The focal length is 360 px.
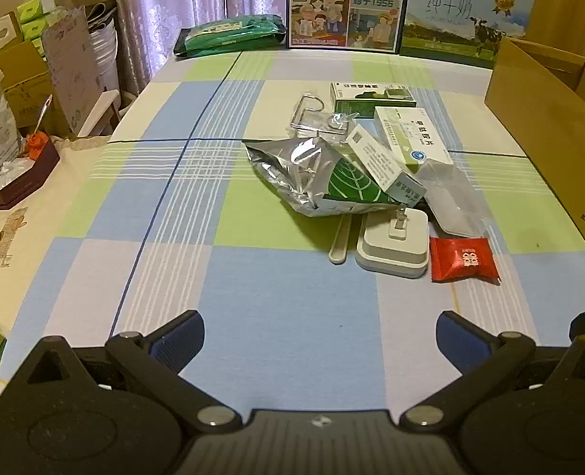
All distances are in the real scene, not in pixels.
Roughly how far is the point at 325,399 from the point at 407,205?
0.616ft

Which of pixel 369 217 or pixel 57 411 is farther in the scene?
pixel 369 217

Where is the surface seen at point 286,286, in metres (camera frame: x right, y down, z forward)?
(-0.005, 0.041, 0.299)

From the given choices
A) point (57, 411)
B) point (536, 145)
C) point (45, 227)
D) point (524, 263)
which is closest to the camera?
point (57, 411)

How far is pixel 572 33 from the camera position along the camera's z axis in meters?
0.609

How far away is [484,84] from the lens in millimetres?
558

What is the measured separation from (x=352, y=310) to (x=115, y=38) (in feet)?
5.228

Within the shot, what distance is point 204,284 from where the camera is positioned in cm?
30.2

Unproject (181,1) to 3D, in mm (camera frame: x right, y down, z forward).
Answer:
(-528, -1056, 1301)

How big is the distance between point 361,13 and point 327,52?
0.104 metres

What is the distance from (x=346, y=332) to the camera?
0.270 metres

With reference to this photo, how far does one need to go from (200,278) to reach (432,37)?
0.623m

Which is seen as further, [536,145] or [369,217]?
[536,145]

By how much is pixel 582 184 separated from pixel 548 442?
410mm

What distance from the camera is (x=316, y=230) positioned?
0.337 metres

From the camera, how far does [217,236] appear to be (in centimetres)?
33.6

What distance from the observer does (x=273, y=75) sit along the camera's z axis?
1.827 feet

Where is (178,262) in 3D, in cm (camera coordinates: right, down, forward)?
(-10.5, 2.3, 31.7)

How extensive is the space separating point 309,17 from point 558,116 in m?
0.472

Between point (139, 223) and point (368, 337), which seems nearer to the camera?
point (368, 337)

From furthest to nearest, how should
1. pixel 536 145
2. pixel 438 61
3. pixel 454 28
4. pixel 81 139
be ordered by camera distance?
pixel 81 139 > pixel 438 61 > pixel 454 28 > pixel 536 145

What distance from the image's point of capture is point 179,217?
1.160ft

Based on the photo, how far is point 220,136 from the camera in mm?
445
